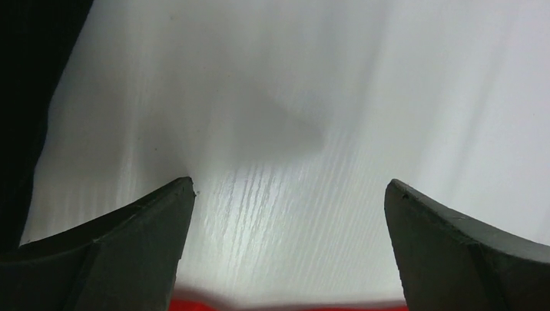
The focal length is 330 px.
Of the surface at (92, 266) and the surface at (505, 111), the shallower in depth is the surface at (92, 266).
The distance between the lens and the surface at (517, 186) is 25.6 centimetres.
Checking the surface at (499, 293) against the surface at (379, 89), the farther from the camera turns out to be the surface at (379, 89).
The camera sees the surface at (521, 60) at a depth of 21.3 centimetres.
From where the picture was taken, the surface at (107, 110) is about 13.3 centimetres away.
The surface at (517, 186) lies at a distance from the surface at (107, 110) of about 29.0 centimetres.
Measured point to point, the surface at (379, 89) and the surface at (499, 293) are 12.9 centimetres apart.
